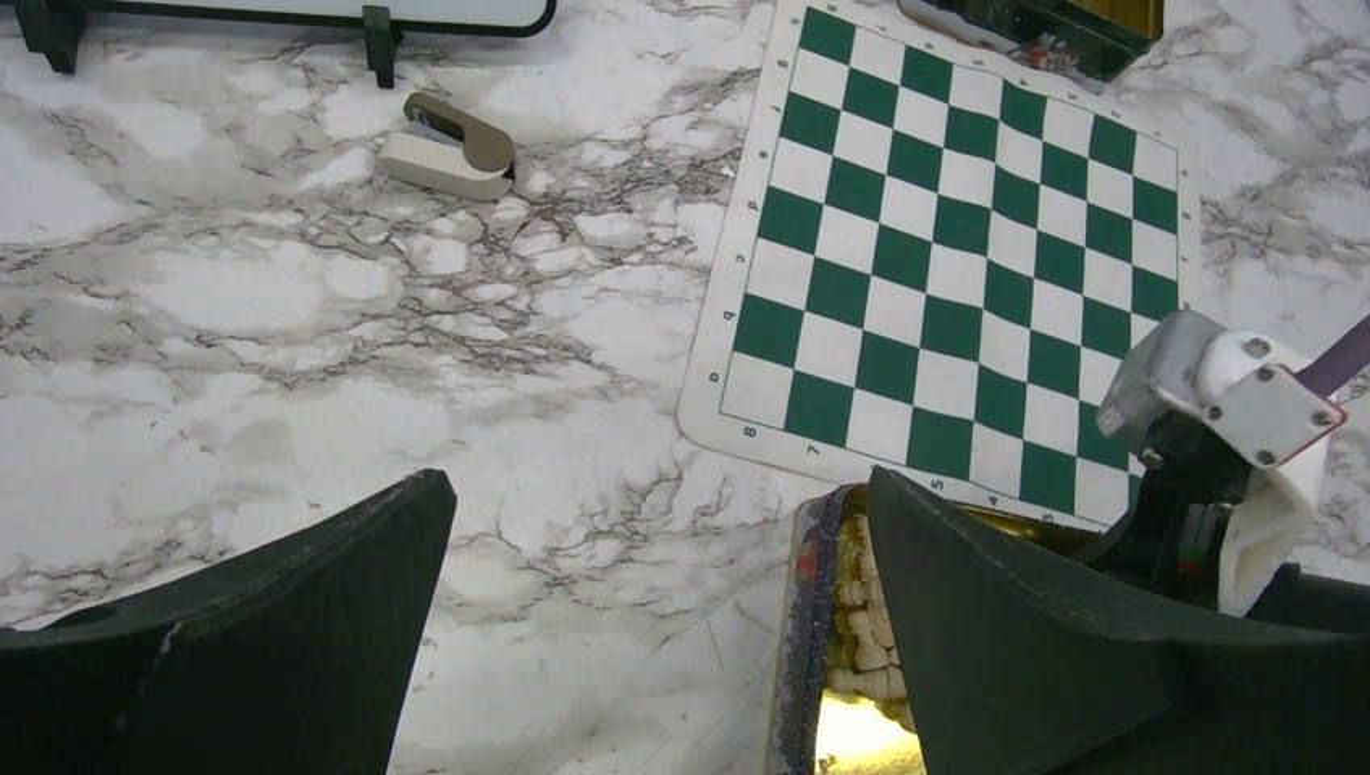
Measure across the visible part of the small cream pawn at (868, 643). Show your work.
True size ≈ 2.8 cm
Opposite edges: (862, 610), (873, 669)
Size in the image = sqrt((873 - 862)^2 + (669 - 610)^2) = 60 px
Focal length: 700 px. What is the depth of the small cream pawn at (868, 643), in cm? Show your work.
Distance = focal length * true size / size in the image = 700 * 2.8 / 60 = 32.7 cm
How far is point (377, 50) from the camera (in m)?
0.365
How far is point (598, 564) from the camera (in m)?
0.341
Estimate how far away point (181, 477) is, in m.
0.312
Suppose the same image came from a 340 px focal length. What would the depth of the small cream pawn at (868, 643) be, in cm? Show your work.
Distance = focal length * true size / size in the image = 340 * 2.8 / 60 = 15.9 cm
